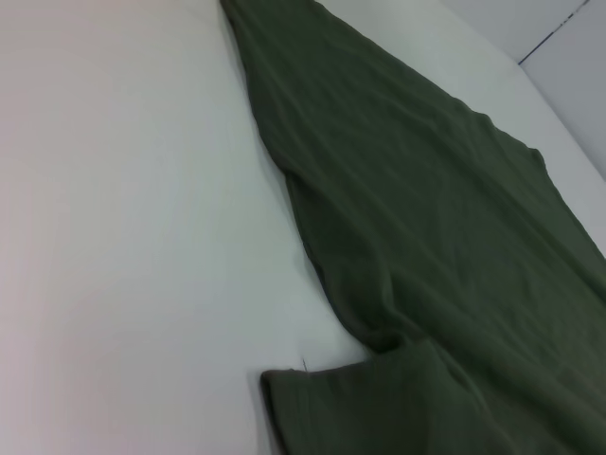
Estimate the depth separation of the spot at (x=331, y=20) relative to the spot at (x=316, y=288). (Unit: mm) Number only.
261

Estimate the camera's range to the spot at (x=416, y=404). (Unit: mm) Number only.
257

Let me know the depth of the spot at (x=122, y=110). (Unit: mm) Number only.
270

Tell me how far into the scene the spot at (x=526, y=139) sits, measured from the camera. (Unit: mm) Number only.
812

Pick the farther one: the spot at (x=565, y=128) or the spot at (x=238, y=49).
spot at (x=565, y=128)

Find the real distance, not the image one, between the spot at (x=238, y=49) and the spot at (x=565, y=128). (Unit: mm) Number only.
897

